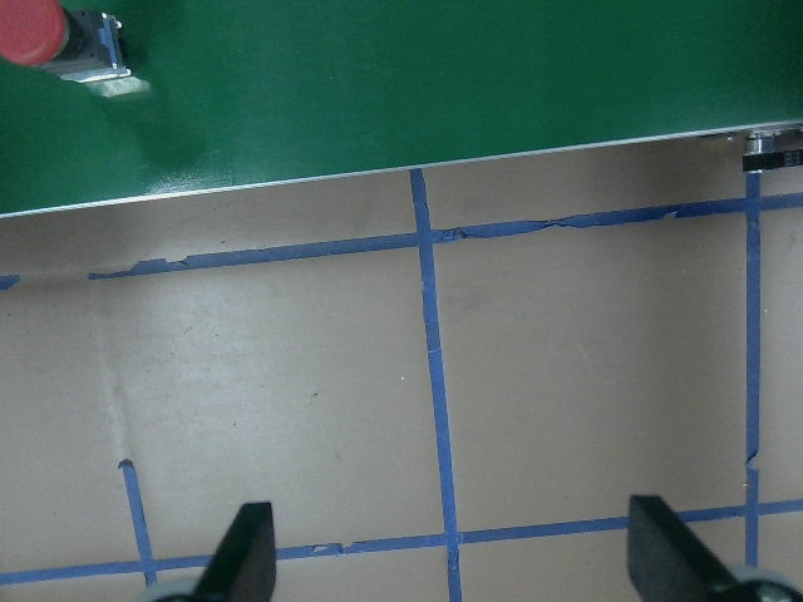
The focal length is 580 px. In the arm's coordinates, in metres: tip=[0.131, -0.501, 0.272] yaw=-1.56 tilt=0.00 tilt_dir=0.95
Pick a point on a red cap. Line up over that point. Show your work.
Red cap: pixel (31, 24)
Spot straight below the gripper: (424, 342)
Gap right in the image ≈ -0.181 m
Gap up in the image ≈ 0.181 m
Image right, in the arm's axes = (cos(yaw), sin(yaw)) = (cos(-1.56), sin(-1.56)) = (0.011, -1.000)
Image up, in the arm's axes = (-sin(yaw), cos(yaw)) = (1.000, 0.011)
Move = gap right × image right + gap up × image up = -0.181 × (0.011, -1.000) + 0.181 × (1.000, 0.011) = (0.179, 0.183) m
New position = tip + move = (0.131, -0.501) + (0.179, 0.183) = (0.310, -0.318) m
Distance to move = √(0.179² + 0.183²) = 0.256 m
Lined up already (within 0.02 m)? 0.256 ≥ 0.02, so no
